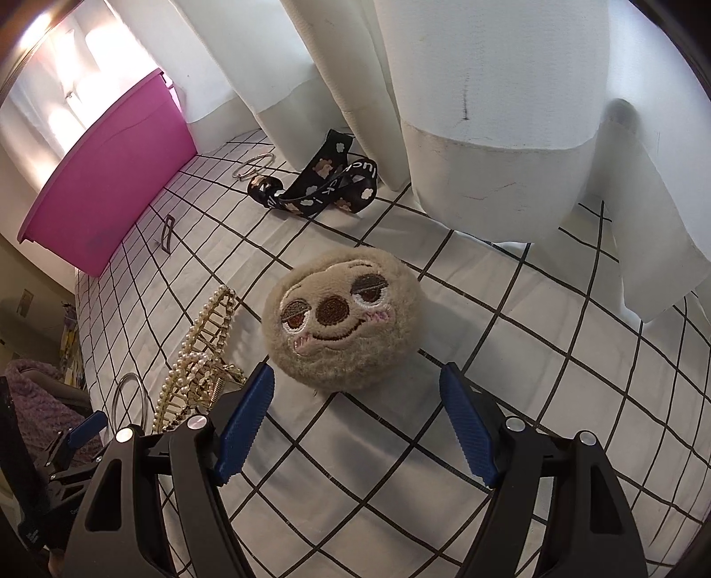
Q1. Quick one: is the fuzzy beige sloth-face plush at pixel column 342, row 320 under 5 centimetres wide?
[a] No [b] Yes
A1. a

